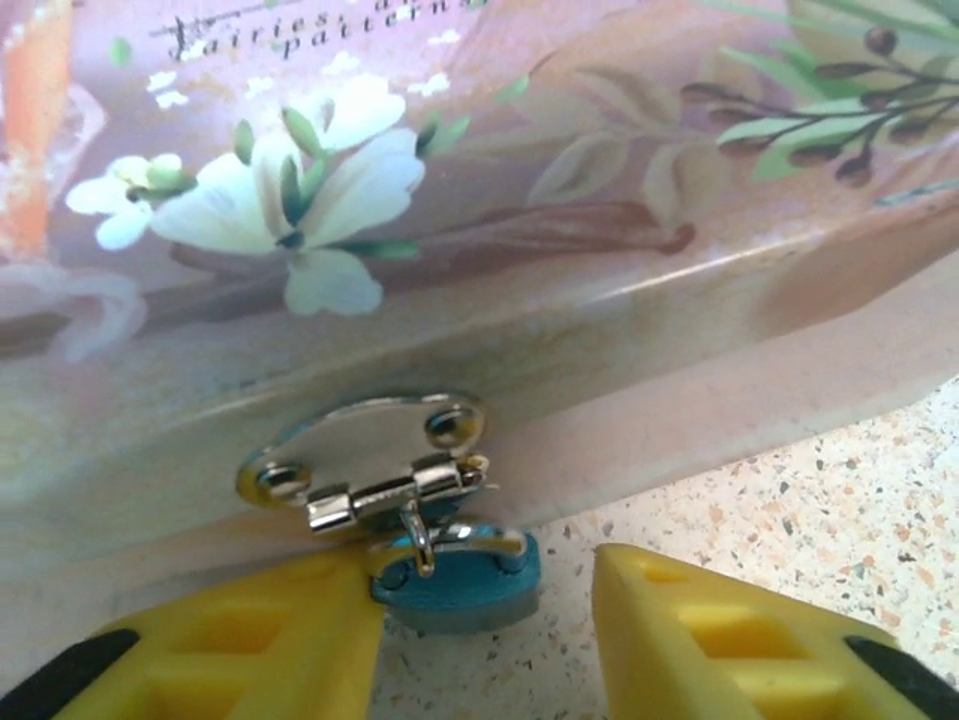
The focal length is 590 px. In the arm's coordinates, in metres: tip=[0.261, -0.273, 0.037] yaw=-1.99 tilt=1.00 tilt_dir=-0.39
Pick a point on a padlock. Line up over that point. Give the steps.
Padlock: at (450, 582)
Where the gripper would land: (487, 573)
Error right in the picture ~ -0.005 m
Error up in the picture ~ -0.001 m
Picture right, in the arm's axes = (cos(yaw), sin(yaw)) = (cos(-1.99), sin(-1.99)) = (-0.407, -0.913)
Picture up, in the arm's axes = (-sin(yaw), cos(yaw)) = (0.913, -0.407)
Move = error right * picture right + error up * picture up = -0.005 * (-0.407, -0.913) + (-0.001) * (0.913, -0.407) = (0.001, 0.005) m
Goal = tip + move = (0.261, -0.273) + (0.001, 0.005) = (0.262, -0.268) m
Distance to move = sqrt(0.001**2 + 0.005**2) = 0.005 m
Already lined up (within 0.02 m)? 0.005 < 0.02, so yes
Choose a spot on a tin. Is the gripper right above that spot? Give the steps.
Tin: at (600, 225)
Where the gripper would land: (487, 573)
Error right in the picture ~ 0.014 m
Error up in the picture ~ 0.027 m
Picture right, in the arm's axes = (cos(yaw), sin(yaw)) = (cos(-1.99), sin(-1.99)) = (-0.407, -0.913)
Picture up, in the arm's axes = (-sin(yaw), cos(yaw)) = (0.913, -0.407)
Move = error right * picture right + error up * picture up = 0.014 * (-0.407, -0.913) + 0.027 * (0.913, -0.407) = (0.019, -0.024) m
Goal = tip + move = (0.261, -0.273) + (0.019, -0.024) = (0.280, -0.297) m
Distance to move = sqrt(0.019**2 + (-0.024)**2) = 0.031 m
Lined up (within 0.02 m)? 0.031 >= 0.02, so no
